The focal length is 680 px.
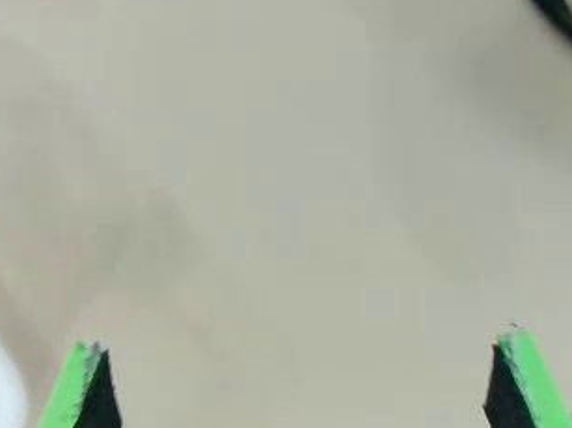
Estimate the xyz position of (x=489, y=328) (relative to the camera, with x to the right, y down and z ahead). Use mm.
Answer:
(139, 80, 445)

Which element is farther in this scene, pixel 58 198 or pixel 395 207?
pixel 395 207

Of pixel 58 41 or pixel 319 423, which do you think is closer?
pixel 319 423

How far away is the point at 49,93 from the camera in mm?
436

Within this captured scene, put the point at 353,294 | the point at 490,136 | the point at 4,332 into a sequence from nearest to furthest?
the point at 4,332 < the point at 353,294 < the point at 490,136

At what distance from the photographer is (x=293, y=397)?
0.416 metres

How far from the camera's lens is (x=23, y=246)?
411 mm

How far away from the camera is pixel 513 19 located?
0.506 metres

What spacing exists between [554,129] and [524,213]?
7.5 cm

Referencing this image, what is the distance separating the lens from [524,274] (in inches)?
18.02

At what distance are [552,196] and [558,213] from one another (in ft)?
0.043

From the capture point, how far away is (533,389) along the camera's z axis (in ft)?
0.391

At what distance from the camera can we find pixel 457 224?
1.505ft

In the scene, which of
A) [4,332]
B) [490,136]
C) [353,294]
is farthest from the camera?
[490,136]

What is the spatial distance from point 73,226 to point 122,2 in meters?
0.165

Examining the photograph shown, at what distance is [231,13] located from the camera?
47.0 centimetres

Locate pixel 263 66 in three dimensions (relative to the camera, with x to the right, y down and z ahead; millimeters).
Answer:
(-16, -103, 464)

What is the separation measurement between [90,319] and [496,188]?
29.3 centimetres

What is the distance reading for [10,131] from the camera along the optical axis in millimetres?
427

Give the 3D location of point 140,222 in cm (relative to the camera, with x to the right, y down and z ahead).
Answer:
(-9.3, 0.6, 42.7)

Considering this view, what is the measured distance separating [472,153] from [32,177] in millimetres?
306

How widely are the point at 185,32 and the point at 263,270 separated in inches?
6.94

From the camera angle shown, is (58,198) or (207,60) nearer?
(58,198)
